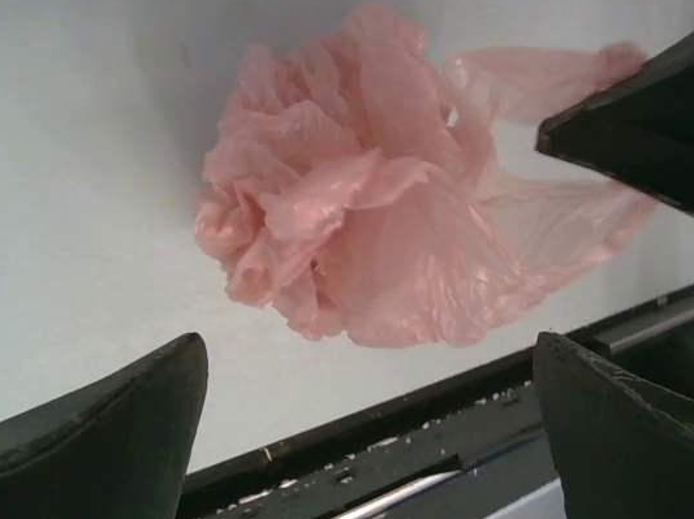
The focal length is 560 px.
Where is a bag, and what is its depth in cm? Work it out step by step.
Location: (370, 226)
Edge pixels: (214, 149), (647, 221)
Apparent span = √((647 − 214)² + (221 − 149)²) = 439 px
True span ≈ 18.0 cm
Distance from the camera = focal length × true span / apparent span = 560 × 18.0 / 439 = 23.0 cm
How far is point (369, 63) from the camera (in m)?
0.232
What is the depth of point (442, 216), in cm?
21.0
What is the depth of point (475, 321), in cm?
21.9
